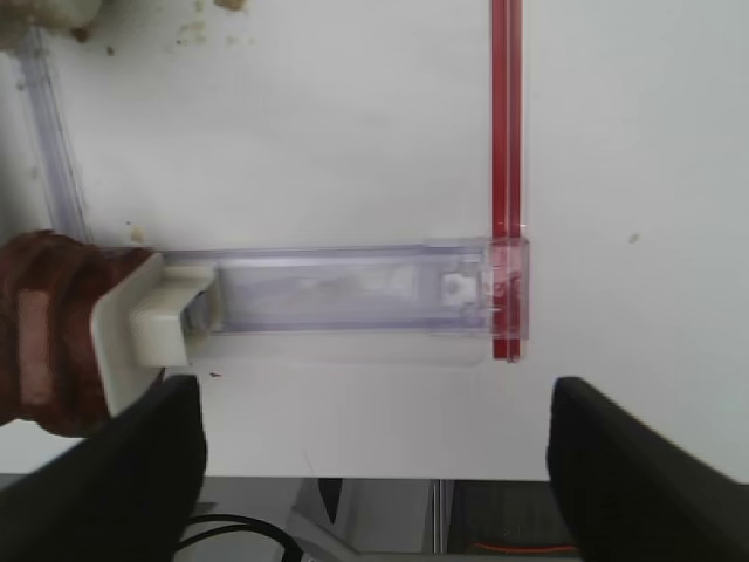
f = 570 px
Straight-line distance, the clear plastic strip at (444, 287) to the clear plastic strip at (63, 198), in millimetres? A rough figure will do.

Roughly 147 mm.

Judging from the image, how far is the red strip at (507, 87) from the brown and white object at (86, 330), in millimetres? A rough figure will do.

153 mm or so.

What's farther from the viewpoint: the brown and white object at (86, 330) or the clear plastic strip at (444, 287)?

The more distant is the clear plastic strip.

